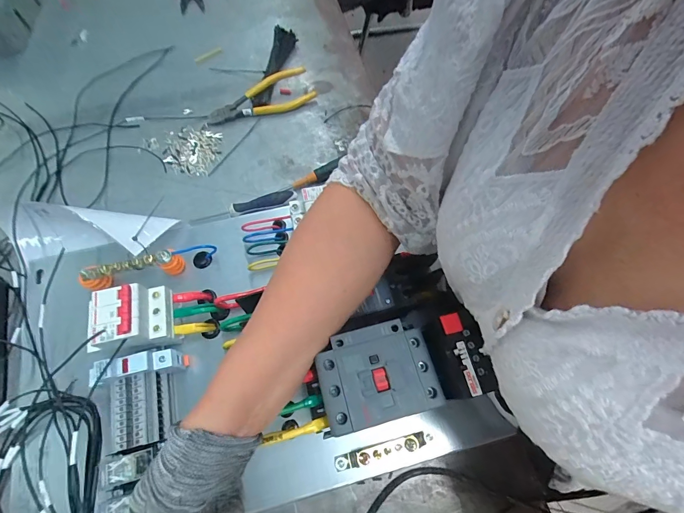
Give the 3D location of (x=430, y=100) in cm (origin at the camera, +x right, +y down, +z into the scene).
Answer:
(5.3, -9.4, 21.2)

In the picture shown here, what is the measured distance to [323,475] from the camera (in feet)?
1.15

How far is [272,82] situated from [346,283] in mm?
425

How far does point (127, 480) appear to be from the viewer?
0.945 ft

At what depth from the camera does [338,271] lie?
285mm

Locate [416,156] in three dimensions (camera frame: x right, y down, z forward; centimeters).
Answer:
(5.0, -6.7, 23.6)

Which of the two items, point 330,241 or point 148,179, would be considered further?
point 148,179

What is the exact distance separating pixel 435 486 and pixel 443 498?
0.043ft

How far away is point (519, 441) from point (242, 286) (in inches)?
13.80

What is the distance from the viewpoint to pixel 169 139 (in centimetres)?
52.7

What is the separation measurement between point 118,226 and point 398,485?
415 millimetres

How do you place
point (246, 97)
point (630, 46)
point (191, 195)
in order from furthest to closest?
1. point (246, 97)
2. point (191, 195)
3. point (630, 46)

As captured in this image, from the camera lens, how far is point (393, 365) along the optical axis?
11.11 inches

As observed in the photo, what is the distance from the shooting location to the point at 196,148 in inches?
20.52

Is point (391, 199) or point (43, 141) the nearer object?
point (391, 199)

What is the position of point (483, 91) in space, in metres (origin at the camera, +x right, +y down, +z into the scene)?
(0.080, -0.094, 0.200)

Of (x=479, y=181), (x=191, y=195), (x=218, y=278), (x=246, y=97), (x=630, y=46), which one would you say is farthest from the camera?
(x=246, y=97)

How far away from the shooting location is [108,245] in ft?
1.48

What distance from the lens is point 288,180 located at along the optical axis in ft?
1.67

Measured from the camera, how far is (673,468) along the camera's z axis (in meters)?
0.15

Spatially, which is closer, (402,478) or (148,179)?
(402,478)

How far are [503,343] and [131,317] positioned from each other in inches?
12.64

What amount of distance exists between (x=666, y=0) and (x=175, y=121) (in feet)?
1.85
